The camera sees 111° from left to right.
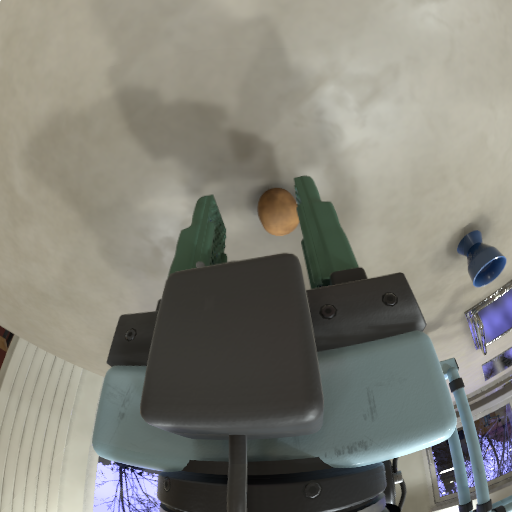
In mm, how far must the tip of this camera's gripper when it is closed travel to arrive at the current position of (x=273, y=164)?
43

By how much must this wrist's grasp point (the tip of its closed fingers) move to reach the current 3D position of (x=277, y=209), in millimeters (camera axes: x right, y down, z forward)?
(13, -1, 22)

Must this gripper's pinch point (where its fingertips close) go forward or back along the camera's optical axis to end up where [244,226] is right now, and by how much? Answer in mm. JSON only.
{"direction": "forward", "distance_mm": 61}

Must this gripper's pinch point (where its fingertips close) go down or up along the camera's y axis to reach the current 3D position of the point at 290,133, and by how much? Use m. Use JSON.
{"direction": "up", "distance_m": 0.051}

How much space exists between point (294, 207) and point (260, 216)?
0.03 metres

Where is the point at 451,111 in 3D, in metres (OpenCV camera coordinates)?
(0.147, -0.109, 0.140)

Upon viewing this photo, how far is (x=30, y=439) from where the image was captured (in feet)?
2.66

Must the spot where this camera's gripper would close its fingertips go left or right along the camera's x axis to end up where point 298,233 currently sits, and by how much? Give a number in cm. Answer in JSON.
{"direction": "right", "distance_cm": 3.5}

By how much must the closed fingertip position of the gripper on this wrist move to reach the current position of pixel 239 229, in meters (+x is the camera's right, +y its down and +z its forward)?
(-0.015, 0.008, 0.063)

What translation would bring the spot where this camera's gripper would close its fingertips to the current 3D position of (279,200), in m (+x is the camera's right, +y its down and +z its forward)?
(0.015, -0.008, 0.024)

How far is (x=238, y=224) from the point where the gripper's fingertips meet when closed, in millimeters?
62

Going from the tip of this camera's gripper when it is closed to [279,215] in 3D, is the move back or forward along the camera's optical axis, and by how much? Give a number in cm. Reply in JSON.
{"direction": "forward", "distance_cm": 2.3}

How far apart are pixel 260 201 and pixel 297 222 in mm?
30

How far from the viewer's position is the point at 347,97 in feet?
0.47

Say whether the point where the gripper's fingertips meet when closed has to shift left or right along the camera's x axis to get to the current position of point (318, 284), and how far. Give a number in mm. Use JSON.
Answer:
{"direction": "right", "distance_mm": 21}

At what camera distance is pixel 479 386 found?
1026 mm

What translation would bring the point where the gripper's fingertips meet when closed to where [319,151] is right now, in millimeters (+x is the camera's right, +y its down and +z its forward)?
(43, -42, 16)

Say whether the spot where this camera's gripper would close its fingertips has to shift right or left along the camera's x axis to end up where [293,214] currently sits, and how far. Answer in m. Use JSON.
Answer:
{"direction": "right", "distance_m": 0.025}

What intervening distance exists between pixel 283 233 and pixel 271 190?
32mm

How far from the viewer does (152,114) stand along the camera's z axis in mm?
148
